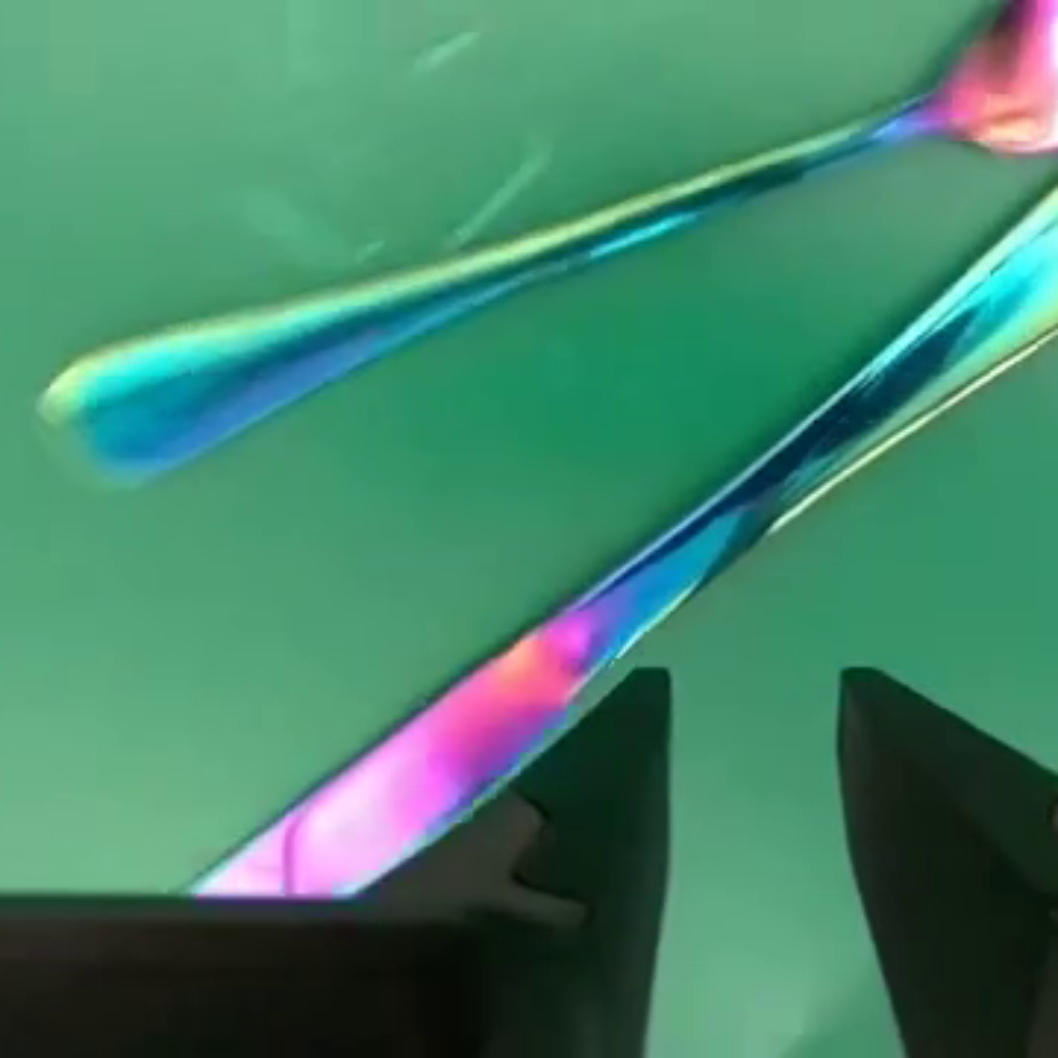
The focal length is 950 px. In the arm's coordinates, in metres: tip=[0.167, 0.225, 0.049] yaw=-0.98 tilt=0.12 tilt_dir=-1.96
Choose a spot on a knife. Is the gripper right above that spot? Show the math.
Knife: at (721, 515)
Spot straight below the gripper: (709, 506)
Error right in the image ≈ 0.002 m
Error up in the image ≈ -0.002 m
Image right, in the arm's axes = (cos(yaw), sin(yaw)) = (cos(-0.98), sin(-0.98)) = (0.557, -0.830)
Image up, in the arm's axes = (-sin(yaw), cos(yaw)) = (0.830, 0.557)
Move = error right × image right + error up × image up = 0.002 × (0.557, -0.830) + (-0.002) × (0.830, 0.557) = (-0.001, -0.003) m
New position = tip + move = (0.167, 0.225) + (-0.001, -0.003) = (0.166, 0.222) m
Length of the move = √((-0.001)² + (-0.003)²) = 0.003 m
Lined up (within 0.02 m)? 0.003 < 0.02, so yes
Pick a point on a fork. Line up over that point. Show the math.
Fork: at (515, 265)
Spot straight below the gripper: (709, 506)
Error right in the image ≈ -0.028 m
Error up in the image ≈ 0.038 m
Image right, in the arm's axes = (cos(yaw), sin(yaw)) = (cos(-0.98), sin(-0.98)) = (0.557, -0.830)
Image up, in the arm's axes = (-sin(yaw), cos(yaw)) = (0.830, 0.557)
Move = error right × image right + error up × image up = -0.028 × (0.557, -0.830) + 0.038 × (0.830, 0.557) = (0.016, 0.044) m
New position = tip + move = (0.167, 0.225) + (0.016, 0.044) = (0.183, 0.269) m
Length of the move = √(0.016² + 0.044²) = 0.047 m
Lined up before moving (within 0.02 m)? 0.047 ≥ 0.02, so no
